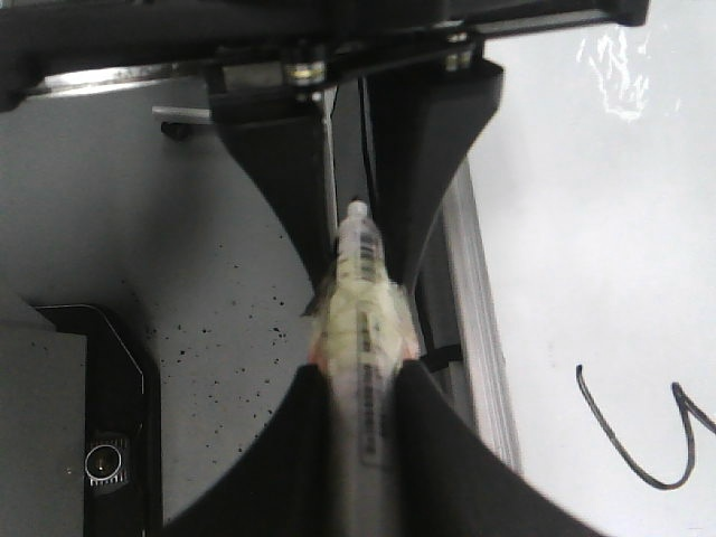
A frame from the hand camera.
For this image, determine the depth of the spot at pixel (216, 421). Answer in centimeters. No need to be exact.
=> 101 cm
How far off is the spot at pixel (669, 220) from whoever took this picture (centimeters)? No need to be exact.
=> 24 cm
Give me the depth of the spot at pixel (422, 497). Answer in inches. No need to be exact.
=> 3 in
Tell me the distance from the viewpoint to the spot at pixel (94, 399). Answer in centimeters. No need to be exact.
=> 82 cm
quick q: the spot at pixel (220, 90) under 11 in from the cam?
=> yep
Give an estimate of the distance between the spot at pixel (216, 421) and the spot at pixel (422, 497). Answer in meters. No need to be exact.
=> 1.01 m
